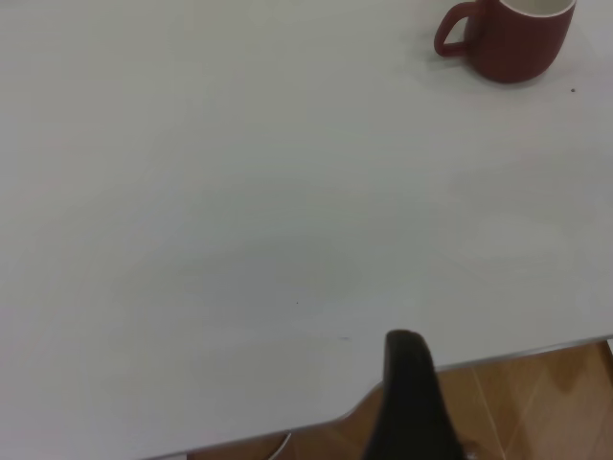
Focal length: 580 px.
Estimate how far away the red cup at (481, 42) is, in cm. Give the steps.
Real size ≈ 11.7 cm
Edges: (434, 42), (562, 42)
Size in pixels = 562 - 434 = 128 px
Depth = focal length × real size / size in pixels = 580 × 11.7 / 128 = 53.0 cm
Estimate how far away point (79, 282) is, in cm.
50.3
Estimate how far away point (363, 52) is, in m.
0.609
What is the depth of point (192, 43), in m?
0.615
